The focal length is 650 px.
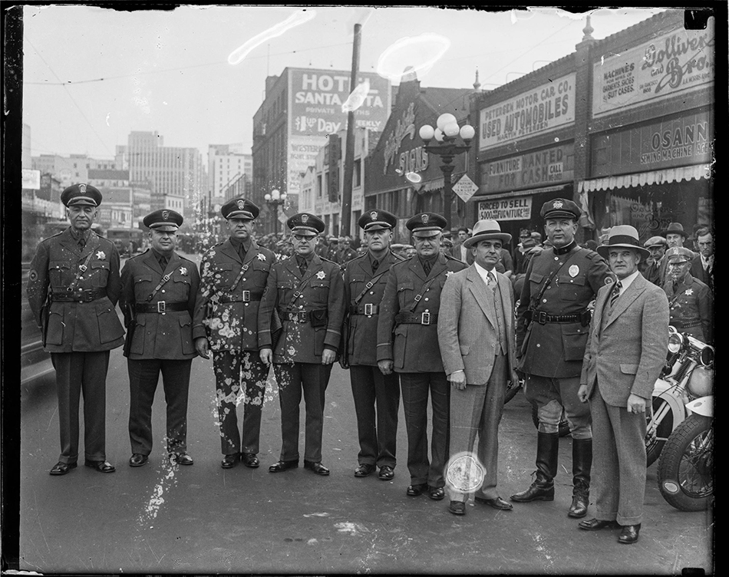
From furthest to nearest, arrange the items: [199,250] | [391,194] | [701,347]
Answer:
[391,194] > [199,250] > [701,347]

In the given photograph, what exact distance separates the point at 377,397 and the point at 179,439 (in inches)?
66.7

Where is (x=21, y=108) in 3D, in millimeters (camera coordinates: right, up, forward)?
(-2138, 1123, 4074)

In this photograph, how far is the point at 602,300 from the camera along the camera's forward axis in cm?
441

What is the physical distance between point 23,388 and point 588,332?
532 cm

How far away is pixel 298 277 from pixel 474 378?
1.72 meters

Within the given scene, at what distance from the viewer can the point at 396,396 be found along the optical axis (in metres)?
5.31

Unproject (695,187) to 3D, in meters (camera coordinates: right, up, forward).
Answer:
(4.78, 1.46, 9.42)

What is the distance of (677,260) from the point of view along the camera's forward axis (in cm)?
646

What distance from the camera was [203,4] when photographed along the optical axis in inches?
159

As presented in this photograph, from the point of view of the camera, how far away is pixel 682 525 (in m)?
4.27

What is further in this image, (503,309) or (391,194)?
(391,194)

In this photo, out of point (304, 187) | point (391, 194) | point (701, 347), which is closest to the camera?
point (701, 347)

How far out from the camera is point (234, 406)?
5.44 m

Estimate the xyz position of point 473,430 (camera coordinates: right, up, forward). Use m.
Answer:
(0.78, -1.03, 4.70)

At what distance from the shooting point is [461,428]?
15.5 ft

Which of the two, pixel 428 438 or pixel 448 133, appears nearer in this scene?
pixel 428 438

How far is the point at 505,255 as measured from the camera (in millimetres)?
8008

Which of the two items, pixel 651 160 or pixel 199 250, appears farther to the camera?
pixel 651 160

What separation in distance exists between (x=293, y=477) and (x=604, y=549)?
2.30m

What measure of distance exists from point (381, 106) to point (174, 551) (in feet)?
60.1

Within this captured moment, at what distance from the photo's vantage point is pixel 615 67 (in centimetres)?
1066

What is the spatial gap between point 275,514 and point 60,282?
2.53 m
